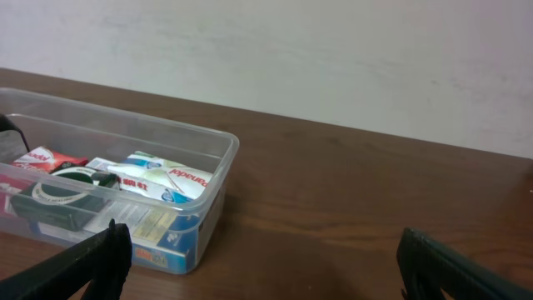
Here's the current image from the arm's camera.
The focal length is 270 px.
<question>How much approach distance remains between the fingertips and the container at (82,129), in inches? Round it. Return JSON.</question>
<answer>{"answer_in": 10}</answer>
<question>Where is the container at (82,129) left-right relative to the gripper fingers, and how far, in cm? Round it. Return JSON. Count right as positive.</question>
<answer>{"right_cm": -24}</answer>
